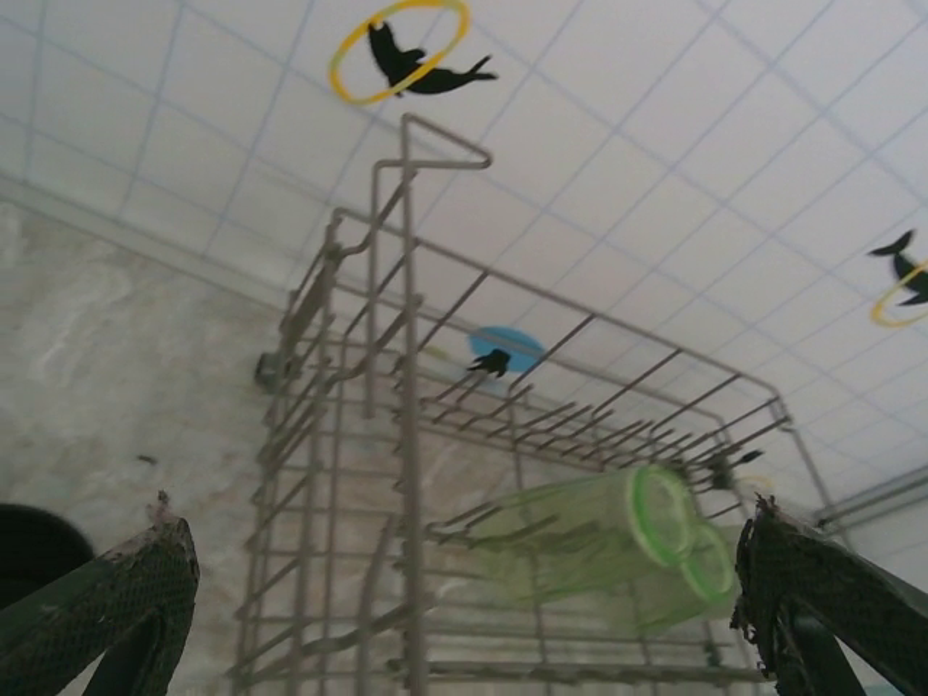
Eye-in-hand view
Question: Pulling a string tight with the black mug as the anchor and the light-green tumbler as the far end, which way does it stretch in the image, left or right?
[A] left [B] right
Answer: B

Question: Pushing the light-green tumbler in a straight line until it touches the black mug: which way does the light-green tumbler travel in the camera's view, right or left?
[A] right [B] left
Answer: B

